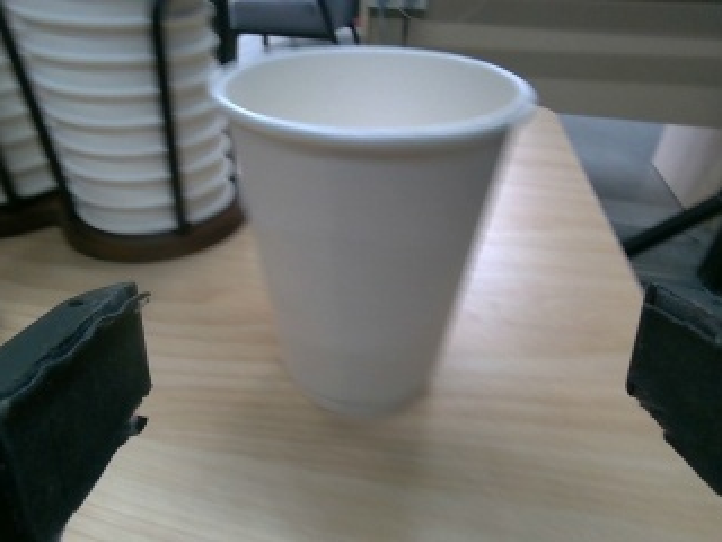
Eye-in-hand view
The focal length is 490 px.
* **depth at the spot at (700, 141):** 172.4 centimeters
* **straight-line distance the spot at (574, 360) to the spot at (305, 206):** 14.4 centimeters
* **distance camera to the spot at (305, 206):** 12.2 centimeters
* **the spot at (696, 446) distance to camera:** 7.6 centimeters
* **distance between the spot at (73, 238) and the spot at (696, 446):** 27.6 centimeters
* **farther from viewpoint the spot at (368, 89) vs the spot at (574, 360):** the spot at (574, 360)
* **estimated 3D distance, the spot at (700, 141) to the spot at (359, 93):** 198.0 centimeters
